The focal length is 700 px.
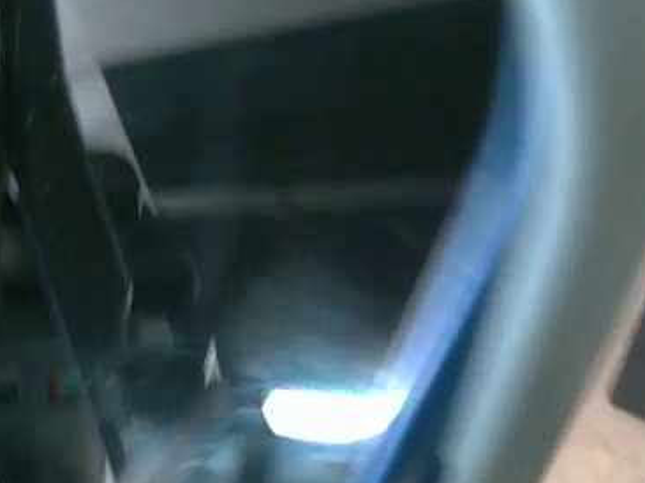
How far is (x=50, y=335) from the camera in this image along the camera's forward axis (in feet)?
0.455

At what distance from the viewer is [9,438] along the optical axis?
16.8 cm

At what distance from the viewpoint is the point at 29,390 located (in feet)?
0.482

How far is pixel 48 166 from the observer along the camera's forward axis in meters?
0.115

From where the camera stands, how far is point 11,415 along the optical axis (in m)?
0.150

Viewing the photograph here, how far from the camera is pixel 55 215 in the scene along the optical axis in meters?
0.113

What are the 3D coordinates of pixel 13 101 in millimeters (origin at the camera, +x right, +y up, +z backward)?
(-49, 22, -119)

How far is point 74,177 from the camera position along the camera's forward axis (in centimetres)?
11.3

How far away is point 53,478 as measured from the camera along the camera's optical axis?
0.584 ft

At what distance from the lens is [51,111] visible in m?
0.116
